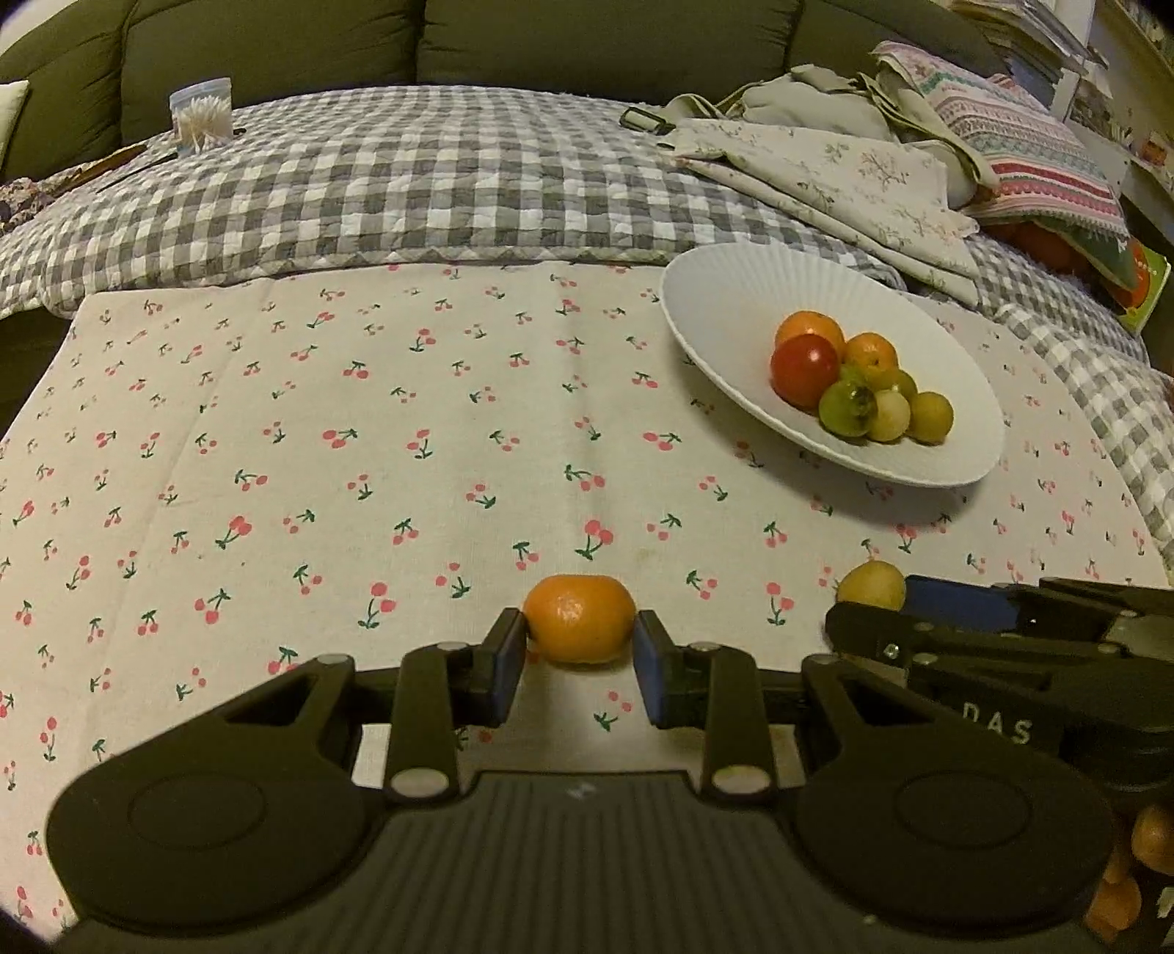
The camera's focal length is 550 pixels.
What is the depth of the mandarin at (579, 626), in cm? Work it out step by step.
Real size ≈ 2.8 cm
Opposite edges: (579, 574), (579, 665)
Size in the image = 665 − 574 = 91 px
Depth = focal length × real size / size in the image = 550 × 2.8 / 91 = 16.9 cm
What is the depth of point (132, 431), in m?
0.226
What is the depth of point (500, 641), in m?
0.127
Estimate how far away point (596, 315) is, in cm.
31.9
